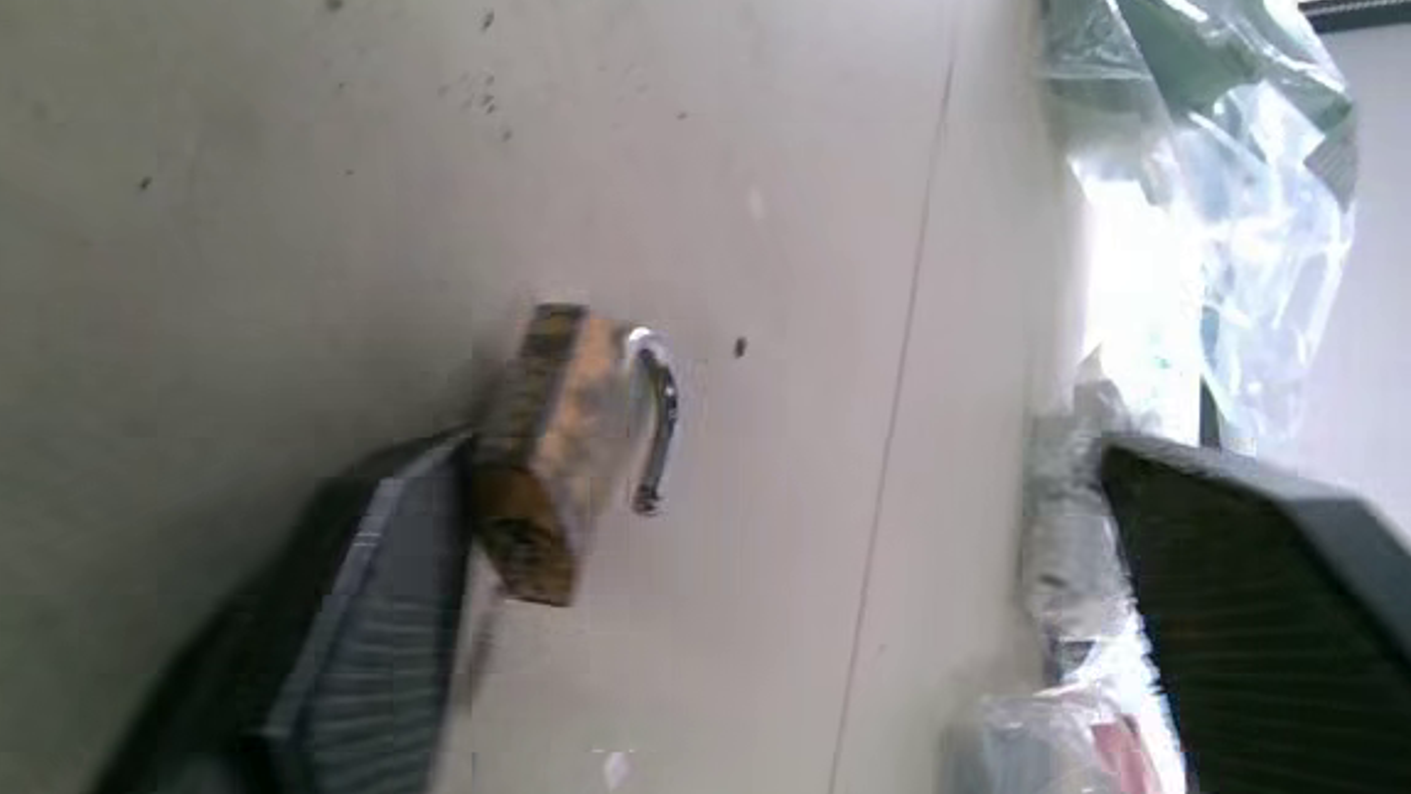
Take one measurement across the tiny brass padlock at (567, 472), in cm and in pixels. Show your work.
Real size ~ 3.0 cm
Endpoints: (523, 597), (621, 324)
Size in the image = sqrt((621 - 523)**2 + (597 - 324)**2) = 290 px
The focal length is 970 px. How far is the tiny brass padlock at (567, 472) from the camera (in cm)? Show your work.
Depth = focal length * real size / size in the image = 970 * 3.0 / 290 = 10.0 cm
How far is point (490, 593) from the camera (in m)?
0.11
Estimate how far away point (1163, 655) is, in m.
0.08
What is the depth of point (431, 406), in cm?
10.6
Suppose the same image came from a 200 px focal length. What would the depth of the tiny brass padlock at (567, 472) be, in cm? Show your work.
Depth = focal length * real size / size in the image = 200 * 3.0 / 290 = 2.1 cm
